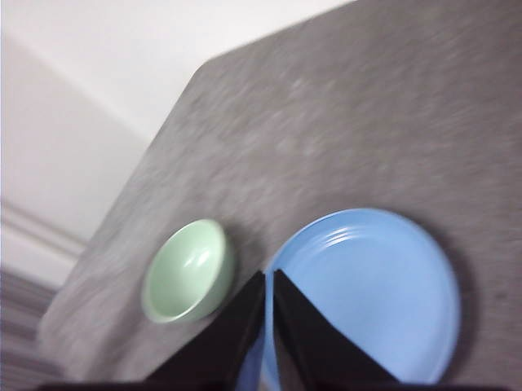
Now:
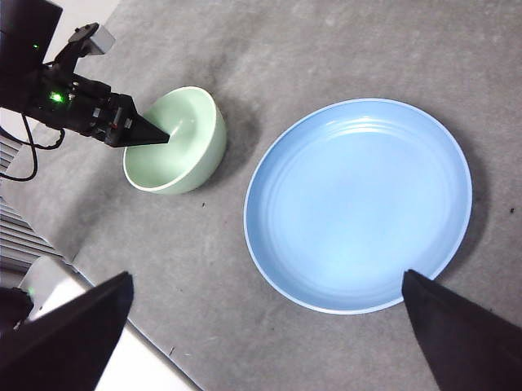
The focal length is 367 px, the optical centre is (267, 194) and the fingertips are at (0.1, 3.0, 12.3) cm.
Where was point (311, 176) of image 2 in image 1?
[310, 285]
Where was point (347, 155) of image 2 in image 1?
[339, 262]
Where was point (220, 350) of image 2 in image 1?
out of view
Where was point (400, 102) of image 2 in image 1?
[378, 208]
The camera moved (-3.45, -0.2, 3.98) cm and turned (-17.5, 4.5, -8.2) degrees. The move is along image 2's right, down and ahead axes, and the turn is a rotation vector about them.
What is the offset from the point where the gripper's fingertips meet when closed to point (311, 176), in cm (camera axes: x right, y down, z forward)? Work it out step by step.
Match in image 1: (310, 285)
Lens distortion: small
Corrected for the turn = (310, 285) rotated by (17.5, -4.5, 8.2) degrees = (275, 174)
Shift in x = 275 - 311 = -36 px
Pixels from centre = 275 - 267 = 8 px
Depth = (focal length * move right - pixels from centre * move ahead) / shift = (367 * (-3.45) - 8 * 3.98) / (-36) = (-1266.15 - 31.84) / (-36) = -1297.99 / (-36) = 36.1 cm
Right of the camera = (x - centre x) * depth / focal length = (311 - 267) * 36.1 / 367 = 4.3 cm
Down from the camera = (y - centre y) * depth / focal length = (176 - 194) * 36.1 / 367 = -1.8 cm
Offset = (right, down, depth) - fingertips = (4.3, -1.8, 36.1) - (0.1, 3.0, 12.3) = (4.2, -4.8, 23.8) cm
If I closed now, would that point be between the fingertips? no
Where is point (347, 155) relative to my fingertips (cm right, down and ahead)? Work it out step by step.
Match in image 1: (339, 262)
Lens distortion: small
Corrected for the turn = (339, 262) rotated by (17.5, -4.5, 8.2) degrees = (306, 156)
Shift in x = 306 - 347 = -41 px
Pixels from centre = 306 - 267 = 39 px
Depth = (focal length * move right - pixels from centre * move ahead) / shift = (367 * (-3.45) - 39 * 3.98) / (-41) = (-1266.15 - 155.22) / (-41) = -1421.37 / (-41) = 34.7 cm
Right of the camera = (x - centre x) * depth / focal length = (347 - 267) * 34.7 / 367 = 7.6 cm
Down from the camera = (y - centre y) * depth / focal length = (155 - 194) * 34.7 / 367 = -3.7 cm
Offset = (right, down, depth) - fingertips = (7.6, -3.7, 34.7) - (0.1, 3.0, 12.3) = (7.5, -6.7, 22.4) cm
If I closed now, would that point be between the fingertips? no
